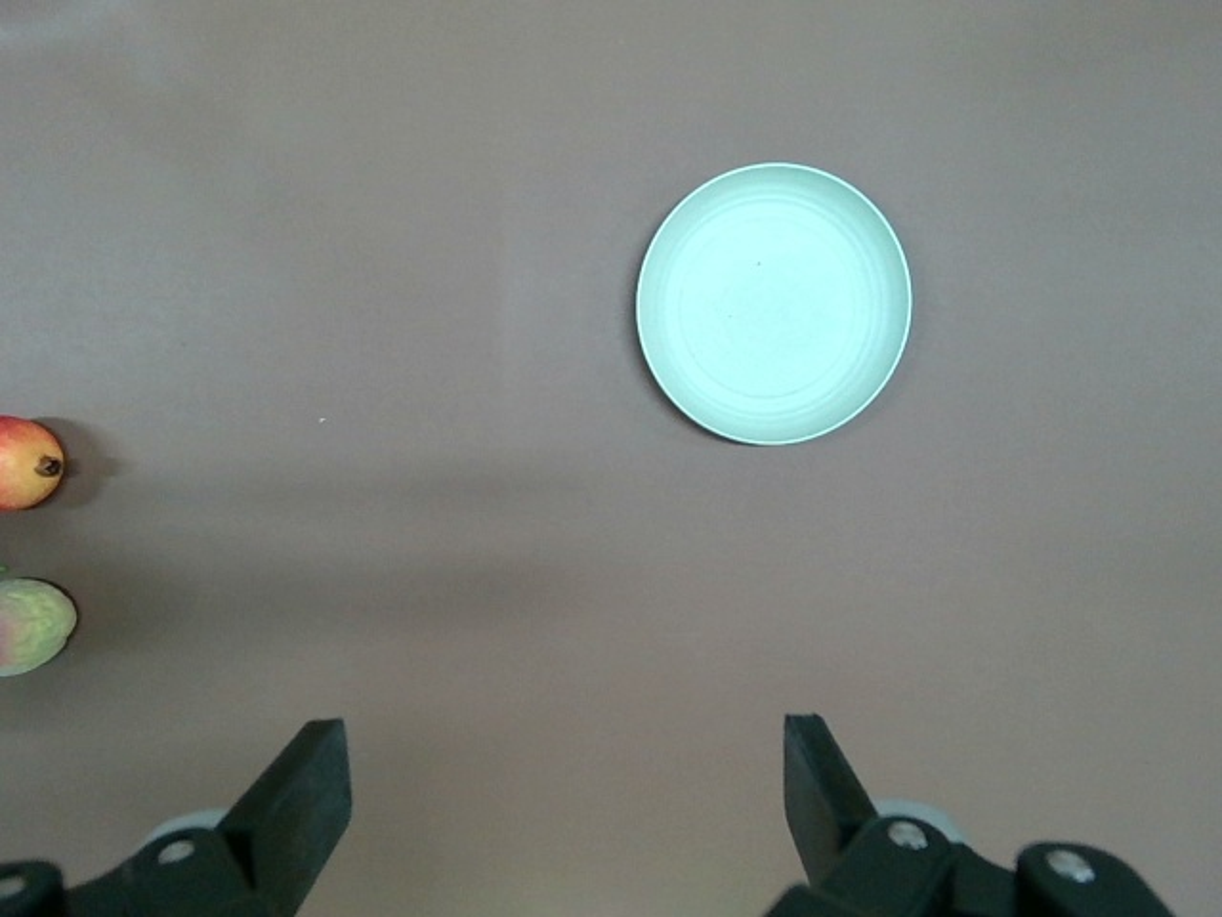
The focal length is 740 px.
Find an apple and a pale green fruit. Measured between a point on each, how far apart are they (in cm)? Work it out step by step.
Apple: at (31, 453), depth: about 57.8 cm
Pale green fruit: at (35, 612), depth: about 59.4 cm
Gap across the image: about 12.9 cm
Depth gap = 59.4 - 57.8 = 1.6 cm
Distance = sqrt(gap across the image^2 + depth gap^2) = sqrt(12.9^2 + 1.6^2) = 13.0 cm
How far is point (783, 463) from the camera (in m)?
0.641
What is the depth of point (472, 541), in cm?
64.4
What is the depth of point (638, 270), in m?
0.619
